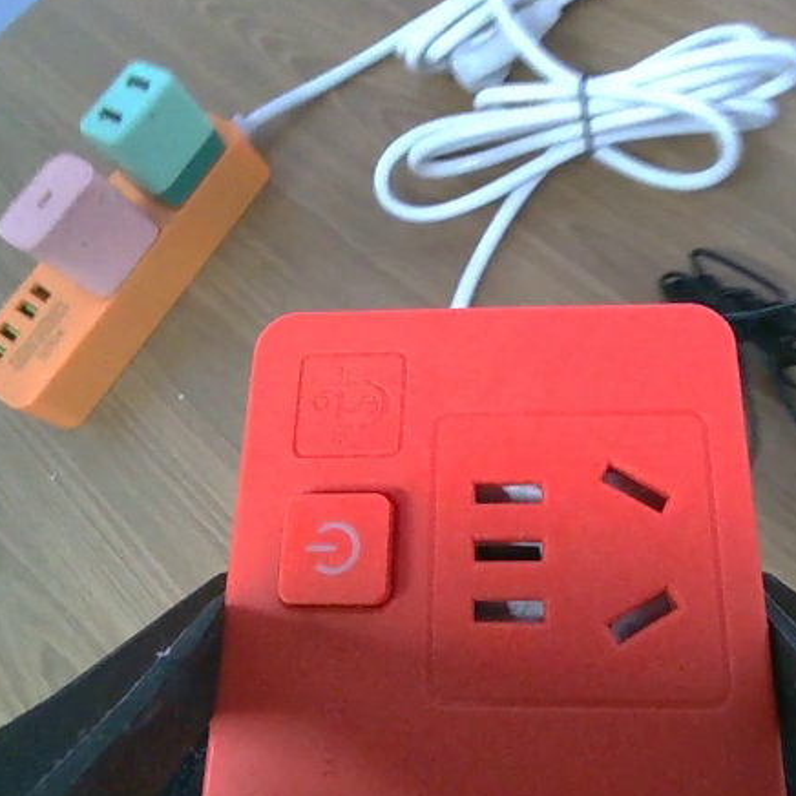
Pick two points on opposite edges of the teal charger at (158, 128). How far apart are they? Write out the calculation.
Actual size ~ 4.2 cm
Edge pixels: (122, 171), (188, 95)
Apparent size = sqrt((188 - 122)**2 + (171 - 95)**2) = 101 px
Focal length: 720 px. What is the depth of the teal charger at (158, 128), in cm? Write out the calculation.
Depth = focal length * actual size / apparent size = 720 * 4.2 / 101 = 29.9 cm
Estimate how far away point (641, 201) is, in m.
0.311
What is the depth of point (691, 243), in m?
0.299
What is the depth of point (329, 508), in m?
0.076
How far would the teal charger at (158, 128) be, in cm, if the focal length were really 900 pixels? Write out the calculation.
Depth = focal length * actual size / apparent size = 900 * 4.2 / 101 = 37.4 cm
